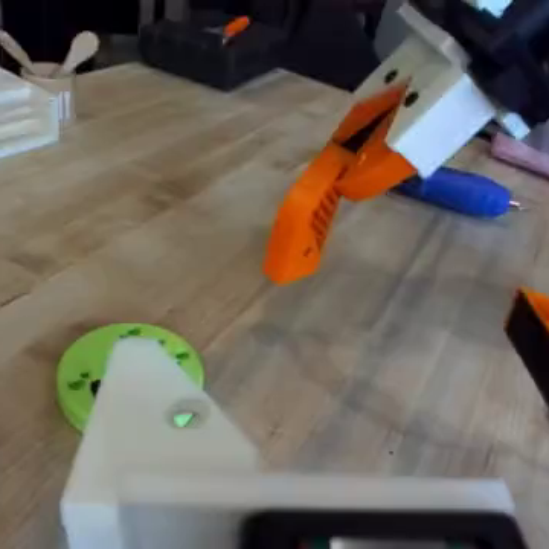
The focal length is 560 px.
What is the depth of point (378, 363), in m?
0.434
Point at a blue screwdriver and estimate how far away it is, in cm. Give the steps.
Position in the image: (467, 192)
Endpoints: (454, 209), (464, 171)
Span in the image = √((464 - 454)² + (209 - 171)²) = 39 px
Actual span ≈ 4.6 cm
Distance from the camera = focal length × actual span / span in the image = 560 × 4.6 / 39 = 66.1 cm
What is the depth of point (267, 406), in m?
0.380
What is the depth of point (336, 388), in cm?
40.4
